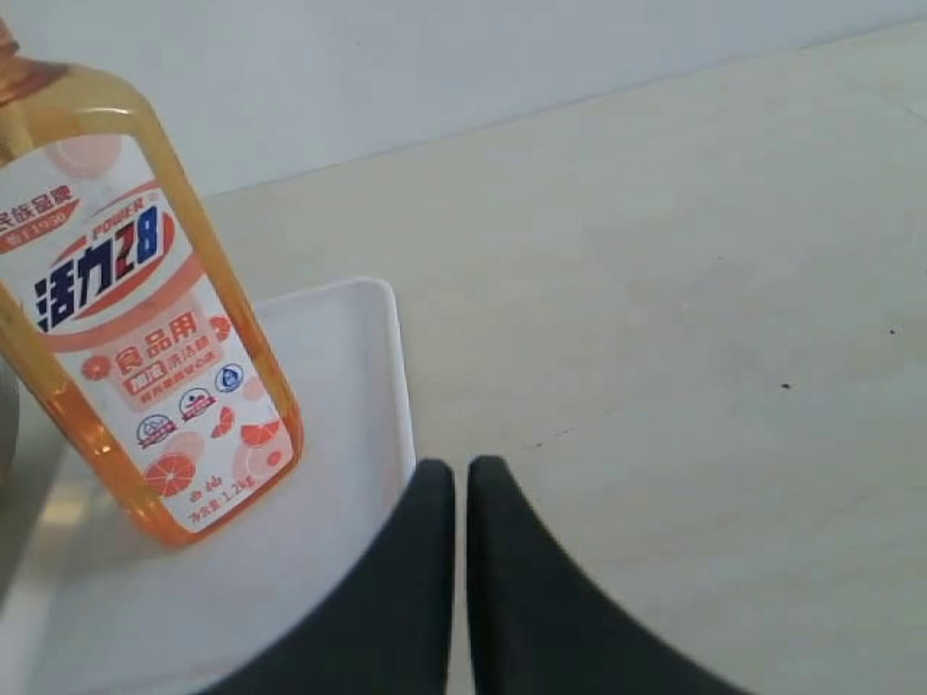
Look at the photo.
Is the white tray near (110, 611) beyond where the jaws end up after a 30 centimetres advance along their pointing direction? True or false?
False

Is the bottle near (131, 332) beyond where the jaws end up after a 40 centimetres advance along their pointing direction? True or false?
False

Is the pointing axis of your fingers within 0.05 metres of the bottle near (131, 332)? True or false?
False

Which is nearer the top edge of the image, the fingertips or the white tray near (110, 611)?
The fingertips are closer to the top edge than the white tray near (110, 611).

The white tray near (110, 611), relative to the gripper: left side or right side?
Easy: left.

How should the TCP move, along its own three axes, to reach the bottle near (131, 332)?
Move the gripper 13.0 centimetres left, 3.5 centimetres down and 16.8 centimetres forward.

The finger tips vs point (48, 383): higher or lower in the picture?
In the picture, the finger tips appear lower than point (48, 383).

